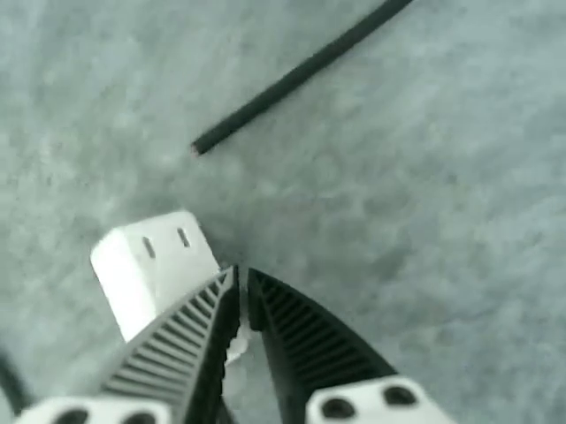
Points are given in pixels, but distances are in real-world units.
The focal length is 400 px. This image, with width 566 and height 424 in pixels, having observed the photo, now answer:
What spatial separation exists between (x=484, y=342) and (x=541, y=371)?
0.95 inches

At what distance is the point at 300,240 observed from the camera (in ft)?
0.446

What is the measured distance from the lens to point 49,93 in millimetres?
131

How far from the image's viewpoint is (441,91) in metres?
0.131

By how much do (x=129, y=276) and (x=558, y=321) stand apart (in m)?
0.142

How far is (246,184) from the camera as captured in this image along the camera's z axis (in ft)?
0.440

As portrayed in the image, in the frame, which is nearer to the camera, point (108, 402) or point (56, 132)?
point (108, 402)

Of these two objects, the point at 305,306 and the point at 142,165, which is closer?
the point at 305,306

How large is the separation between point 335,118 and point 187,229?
60 mm

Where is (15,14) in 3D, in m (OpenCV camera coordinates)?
(-0.083, -0.061, 0.129)

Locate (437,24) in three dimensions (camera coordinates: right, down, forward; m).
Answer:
(0.052, -0.058, 0.128)

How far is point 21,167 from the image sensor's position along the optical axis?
13.4 centimetres

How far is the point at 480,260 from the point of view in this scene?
13.6cm

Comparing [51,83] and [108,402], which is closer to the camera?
[108,402]

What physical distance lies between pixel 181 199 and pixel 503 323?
0.118 meters

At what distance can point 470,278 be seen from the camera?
0.449 feet

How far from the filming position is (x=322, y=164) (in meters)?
0.134

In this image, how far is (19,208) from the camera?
0.135 meters

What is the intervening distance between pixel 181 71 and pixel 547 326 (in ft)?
0.494

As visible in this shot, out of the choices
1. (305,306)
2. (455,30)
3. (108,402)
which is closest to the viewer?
(108,402)

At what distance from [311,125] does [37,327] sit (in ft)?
0.381

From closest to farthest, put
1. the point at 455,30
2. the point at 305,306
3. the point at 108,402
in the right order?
the point at 108,402 < the point at 305,306 < the point at 455,30

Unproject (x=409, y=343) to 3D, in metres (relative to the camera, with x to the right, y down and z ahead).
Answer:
(0.047, 0.047, 0.139)
